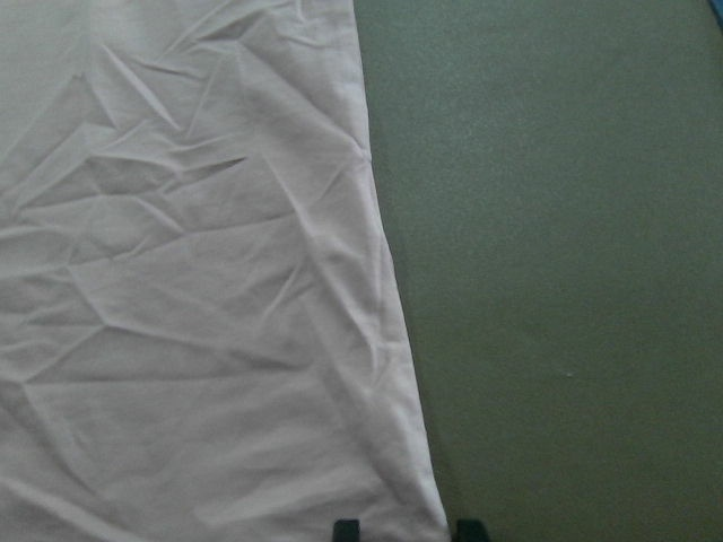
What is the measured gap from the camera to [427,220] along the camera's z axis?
18.5cm

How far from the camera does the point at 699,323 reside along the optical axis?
0.551ft

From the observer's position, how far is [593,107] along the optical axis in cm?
19.6

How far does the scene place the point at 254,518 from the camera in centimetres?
15.6

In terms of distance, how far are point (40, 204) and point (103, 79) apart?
58 mm

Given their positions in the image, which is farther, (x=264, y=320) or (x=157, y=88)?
(x=157, y=88)

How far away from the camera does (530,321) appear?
0.561ft

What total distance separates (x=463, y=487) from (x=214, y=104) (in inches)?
6.46

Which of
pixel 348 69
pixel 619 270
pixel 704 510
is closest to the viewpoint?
pixel 704 510

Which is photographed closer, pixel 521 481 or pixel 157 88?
pixel 521 481

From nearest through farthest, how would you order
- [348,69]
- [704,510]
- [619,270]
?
[704,510], [619,270], [348,69]

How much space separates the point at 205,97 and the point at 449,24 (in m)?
0.102

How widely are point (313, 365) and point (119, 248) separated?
0.272 feet

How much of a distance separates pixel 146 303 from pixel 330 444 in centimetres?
7.9

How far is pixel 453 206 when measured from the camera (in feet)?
0.610

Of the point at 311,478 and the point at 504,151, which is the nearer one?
the point at 311,478

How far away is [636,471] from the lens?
0.155 m

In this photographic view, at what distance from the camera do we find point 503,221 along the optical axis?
0.600ft

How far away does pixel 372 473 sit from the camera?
0.158 meters

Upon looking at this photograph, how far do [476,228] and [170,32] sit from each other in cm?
15.1

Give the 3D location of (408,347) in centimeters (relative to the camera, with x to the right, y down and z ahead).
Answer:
(1.5, 2.5, 17.0)

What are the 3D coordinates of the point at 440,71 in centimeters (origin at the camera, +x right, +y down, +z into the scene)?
(3.0, -7.8, 20.5)

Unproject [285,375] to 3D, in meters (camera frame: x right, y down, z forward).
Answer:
(-0.025, 0.034, 0.169)
